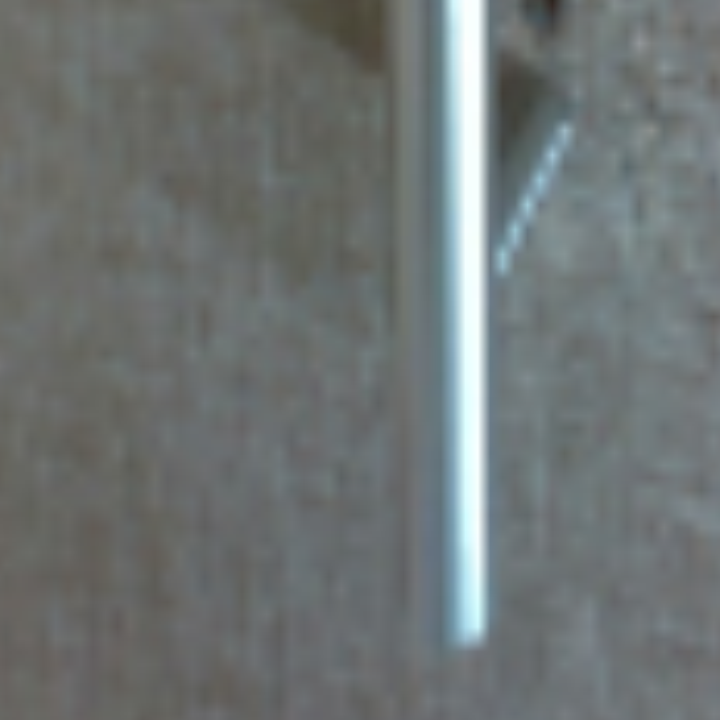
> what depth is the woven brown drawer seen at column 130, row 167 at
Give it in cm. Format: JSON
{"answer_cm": 24.7}
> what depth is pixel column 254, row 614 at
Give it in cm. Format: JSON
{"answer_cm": 27.6}
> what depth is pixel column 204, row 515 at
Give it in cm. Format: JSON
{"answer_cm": 27.1}
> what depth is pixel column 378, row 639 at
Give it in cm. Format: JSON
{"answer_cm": 26.9}
